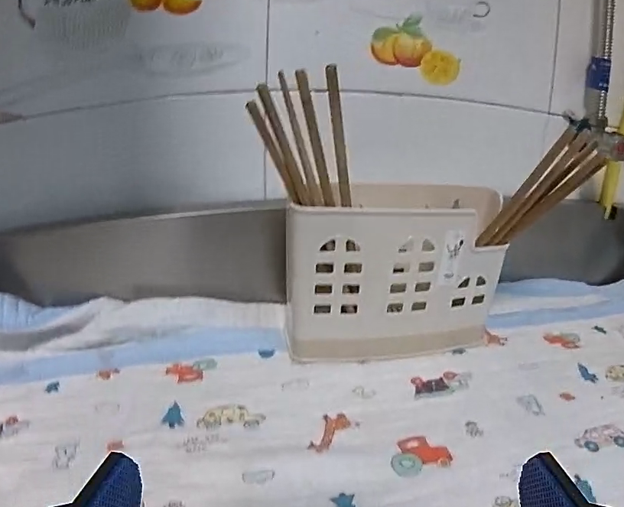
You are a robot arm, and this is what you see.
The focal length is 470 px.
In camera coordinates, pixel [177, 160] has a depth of 42.9 cm.
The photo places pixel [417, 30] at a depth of 43.2 cm.
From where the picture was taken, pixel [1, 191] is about 39.0 cm away.
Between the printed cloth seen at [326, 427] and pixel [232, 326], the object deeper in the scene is pixel [232, 326].
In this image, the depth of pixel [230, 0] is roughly 38.2 cm.
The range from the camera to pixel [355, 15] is 41.4 cm.
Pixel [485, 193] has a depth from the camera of 42.3 cm.
